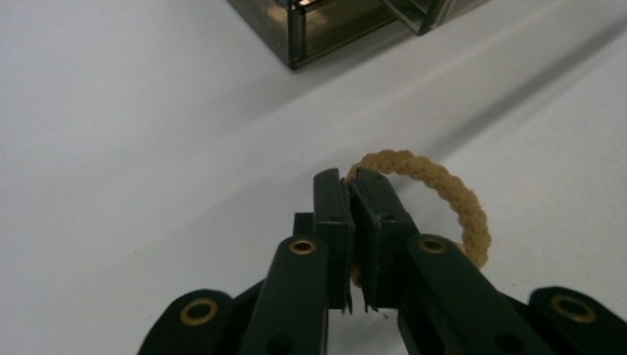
distance from camera to point (x=139, y=39)?
a: 59.6 centimetres
b: 17.7 centimetres
c: 32.5 centimetres
Answer:
b
Report the depth value at point (x=438, y=15).
a: 4.3 centimetres
b: 8.2 centimetres
Answer:
b
depth from camera for point (x=445, y=124)
a: 30.8 centimetres
b: 8.4 centimetres
c: 16.1 centimetres
d: 4.3 centimetres
Answer:
c
Is the gap between the camera and point (x=604, y=332) smaller than 8 centimetres?
a: Yes
b: No
Answer:
a
Could you figure out which of point (x=349, y=339) and point (x=360, y=151) is farther away?
a: point (x=349, y=339)
b: point (x=360, y=151)
Answer:
b
Guess how far point (x=503, y=24) is from the lens.
a: 10.5 centimetres
b: 5.6 centimetres
c: 19.7 centimetres
d: 36.9 centimetres
Answer:
c
